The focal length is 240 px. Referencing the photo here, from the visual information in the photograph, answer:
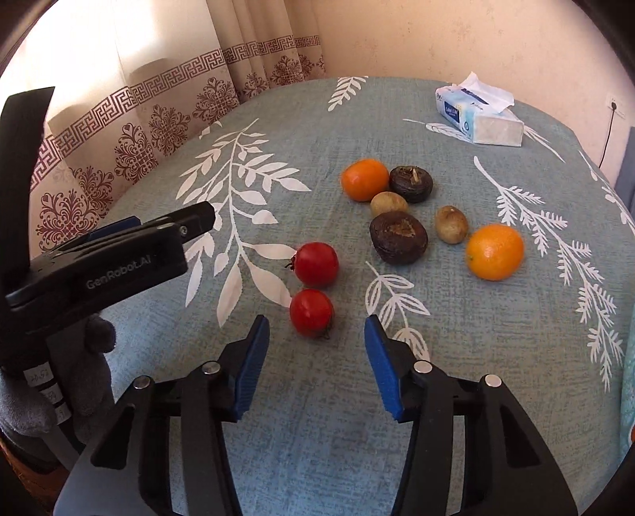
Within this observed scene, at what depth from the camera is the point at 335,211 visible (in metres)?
0.203

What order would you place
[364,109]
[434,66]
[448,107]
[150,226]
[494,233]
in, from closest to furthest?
1. [150,226]
2. [494,233]
3. [448,107]
4. [364,109]
5. [434,66]

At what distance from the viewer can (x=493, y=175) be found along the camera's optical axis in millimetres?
196

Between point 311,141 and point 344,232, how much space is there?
6.55 inches

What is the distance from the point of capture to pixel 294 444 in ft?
0.328

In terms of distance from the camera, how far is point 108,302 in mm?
60

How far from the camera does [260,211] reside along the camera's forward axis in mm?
221

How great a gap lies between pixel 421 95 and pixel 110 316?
55.0cm

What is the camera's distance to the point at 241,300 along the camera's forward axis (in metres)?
0.165

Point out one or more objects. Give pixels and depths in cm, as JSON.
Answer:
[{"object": "tissue box", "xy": [478, 115], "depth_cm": 20.5}, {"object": "teal leaf-print tablecloth", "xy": [476, 357], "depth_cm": 10.9}]

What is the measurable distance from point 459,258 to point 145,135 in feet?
1.672

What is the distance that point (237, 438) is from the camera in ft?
0.343

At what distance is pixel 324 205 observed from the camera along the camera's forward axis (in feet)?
0.689

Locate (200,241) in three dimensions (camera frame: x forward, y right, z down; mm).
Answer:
(214, -109, -18)

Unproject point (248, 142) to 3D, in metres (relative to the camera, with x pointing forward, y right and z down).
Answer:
(0.325, -0.098, -0.176)

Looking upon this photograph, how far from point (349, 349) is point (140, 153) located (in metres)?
0.455

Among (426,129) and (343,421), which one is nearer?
(343,421)
